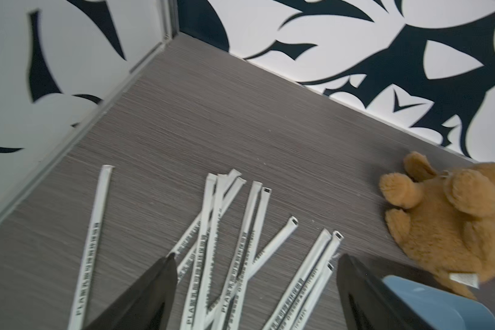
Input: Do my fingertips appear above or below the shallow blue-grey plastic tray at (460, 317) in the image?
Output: Above.
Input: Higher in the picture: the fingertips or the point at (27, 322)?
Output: The fingertips.
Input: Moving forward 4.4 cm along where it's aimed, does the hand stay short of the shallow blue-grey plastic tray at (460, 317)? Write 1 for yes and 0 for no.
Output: 1
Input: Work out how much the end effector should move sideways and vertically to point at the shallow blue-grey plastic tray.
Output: Right by 30.6 cm, down by 24.9 cm.
